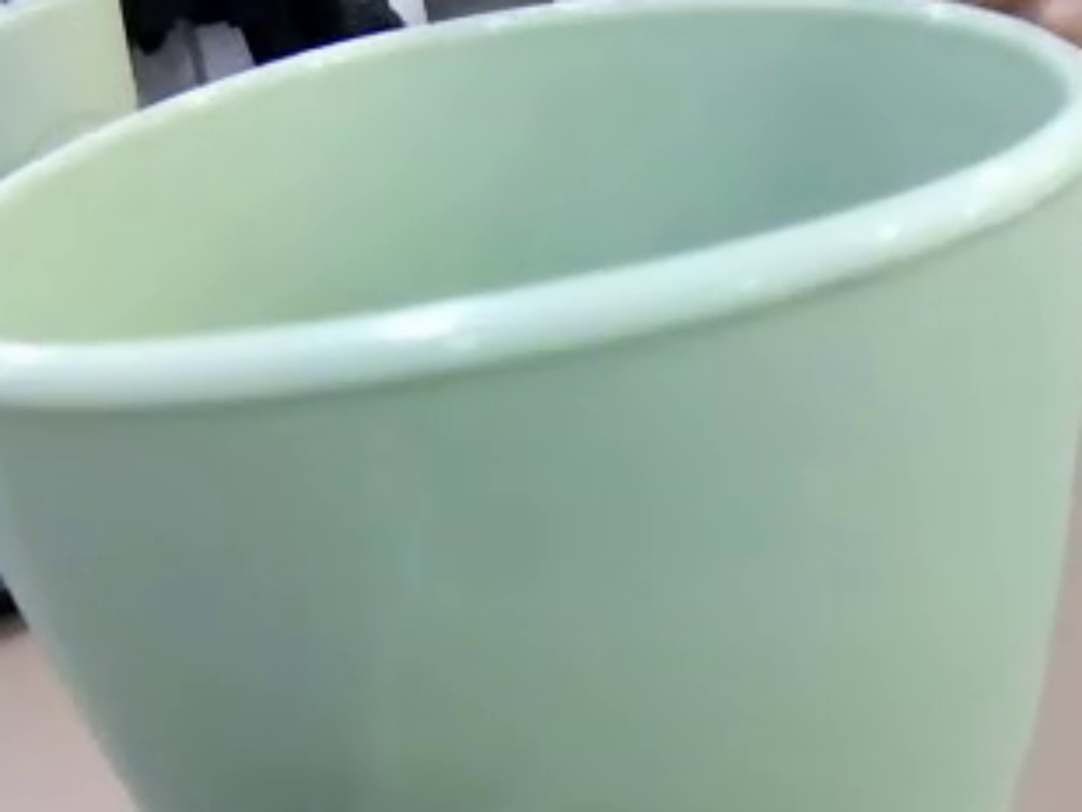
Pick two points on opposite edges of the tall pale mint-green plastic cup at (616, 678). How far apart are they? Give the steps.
Real size ≈ 6.3 cm
Endpoints: (55, 657), (1038, 694)
Size in the image = √((1038 - 55)² + (694 - 657)²) = 984 px
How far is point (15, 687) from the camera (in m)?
0.314
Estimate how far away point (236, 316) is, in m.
0.110
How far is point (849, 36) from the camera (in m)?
0.103
